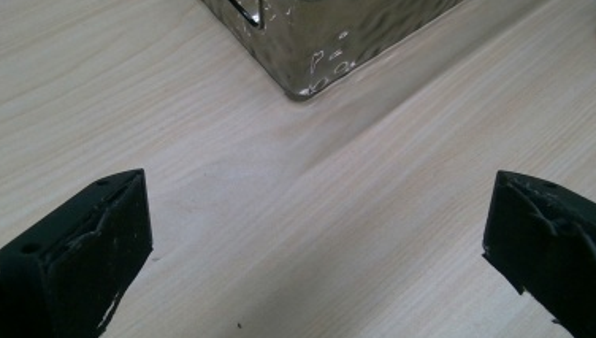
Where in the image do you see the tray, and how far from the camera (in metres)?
[330,45], 0.180 metres

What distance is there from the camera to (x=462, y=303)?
16.7 cm

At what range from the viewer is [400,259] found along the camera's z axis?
17.4 centimetres

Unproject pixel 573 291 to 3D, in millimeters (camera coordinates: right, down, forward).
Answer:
(52, 23, 67)

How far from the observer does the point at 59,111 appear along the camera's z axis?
19.9cm

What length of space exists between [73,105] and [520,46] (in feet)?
0.952

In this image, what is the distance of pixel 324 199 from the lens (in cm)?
18.5

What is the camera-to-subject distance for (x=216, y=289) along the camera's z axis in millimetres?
164

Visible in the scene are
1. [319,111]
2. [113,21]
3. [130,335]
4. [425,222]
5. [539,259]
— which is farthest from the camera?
[113,21]

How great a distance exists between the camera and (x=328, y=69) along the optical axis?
7.83 inches

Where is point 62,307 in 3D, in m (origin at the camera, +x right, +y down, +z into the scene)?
(-0.041, 0.024, 0.058)

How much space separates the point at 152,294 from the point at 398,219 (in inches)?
5.04

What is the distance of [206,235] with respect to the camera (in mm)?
174

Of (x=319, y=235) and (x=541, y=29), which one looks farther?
(x=541, y=29)

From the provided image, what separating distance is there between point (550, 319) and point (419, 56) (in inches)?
6.38

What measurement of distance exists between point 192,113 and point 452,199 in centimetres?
15.5

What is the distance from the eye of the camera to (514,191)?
3.12 inches

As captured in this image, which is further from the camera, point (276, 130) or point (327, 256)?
point (276, 130)
